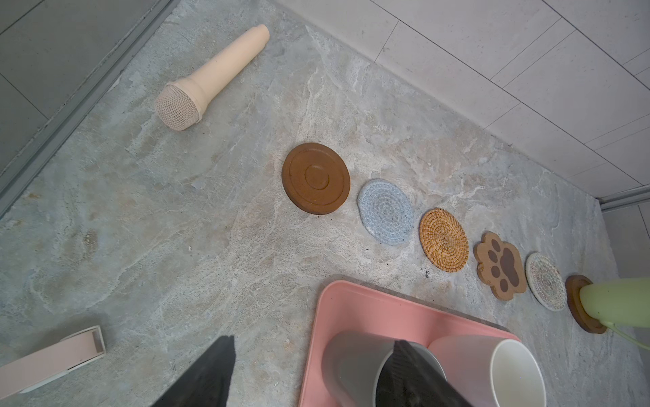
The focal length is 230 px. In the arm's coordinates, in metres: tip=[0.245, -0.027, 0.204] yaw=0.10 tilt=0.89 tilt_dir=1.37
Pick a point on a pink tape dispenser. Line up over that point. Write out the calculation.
Pink tape dispenser: at (52, 355)
Spot straight below the gripper: (258, 320)
Error right in the picture ≈ -0.166 m
Error up in the picture ≈ -0.021 m
Picture right, in the arm's axes = (cos(yaw), sin(yaw)) = (cos(0.10), sin(0.10)) = (0.995, 0.100)
Picture up, in the arm's axes = (-sin(yaw), cos(yaw)) = (-0.100, 0.995)
Move = error right * picture right + error up * picture up = -0.166 * (0.995, 0.100) + (-0.021) * (-0.100, 0.995) = (-0.163, -0.037) m
Target = tip + move = (0.245, -0.027) + (-0.163, -0.037) = (0.082, -0.064) m
Distance to move = sqrt((-0.163)^2 + (-0.037)^2) = 0.167 m
Lined up already (within 0.02 m)? 0.167 >= 0.02, so no
